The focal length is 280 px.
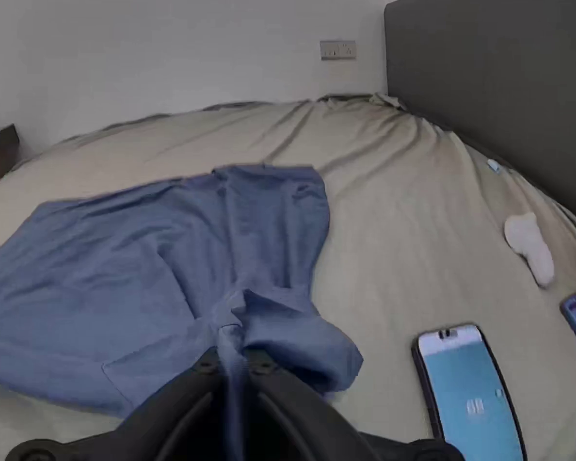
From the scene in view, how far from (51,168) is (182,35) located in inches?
34.00

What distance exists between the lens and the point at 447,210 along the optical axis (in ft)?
1.36

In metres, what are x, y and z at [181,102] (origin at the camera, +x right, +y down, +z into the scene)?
(-0.518, -0.666, 1.238)

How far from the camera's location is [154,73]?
112.8 cm

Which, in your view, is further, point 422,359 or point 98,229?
point 98,229

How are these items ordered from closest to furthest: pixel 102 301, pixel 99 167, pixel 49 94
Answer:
pixel 102 301, pixel 99 167, pixel 49 94

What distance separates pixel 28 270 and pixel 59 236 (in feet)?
0.30

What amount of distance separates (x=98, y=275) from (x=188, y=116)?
3.476 ft

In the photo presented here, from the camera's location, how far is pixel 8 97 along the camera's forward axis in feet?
3.18

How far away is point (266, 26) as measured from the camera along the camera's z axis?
3.518 ft

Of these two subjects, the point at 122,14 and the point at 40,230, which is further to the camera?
the point at 122,14

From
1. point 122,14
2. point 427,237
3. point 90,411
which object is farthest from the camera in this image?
point 122,14

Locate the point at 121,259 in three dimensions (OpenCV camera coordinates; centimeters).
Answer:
(-22.0, 3.8, 32.1)

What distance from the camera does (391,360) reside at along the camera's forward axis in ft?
0.73

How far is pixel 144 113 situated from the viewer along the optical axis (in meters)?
1.24

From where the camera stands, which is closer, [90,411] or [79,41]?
[90,411]

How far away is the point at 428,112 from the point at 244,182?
85.2 cm

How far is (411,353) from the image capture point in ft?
0.74

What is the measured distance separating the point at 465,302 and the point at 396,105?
1079 mm

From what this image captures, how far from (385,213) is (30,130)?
2.00 metres

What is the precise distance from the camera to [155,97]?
1.20m

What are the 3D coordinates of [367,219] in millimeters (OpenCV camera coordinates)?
(118, -16, 400)

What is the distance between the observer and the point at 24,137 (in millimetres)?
1156
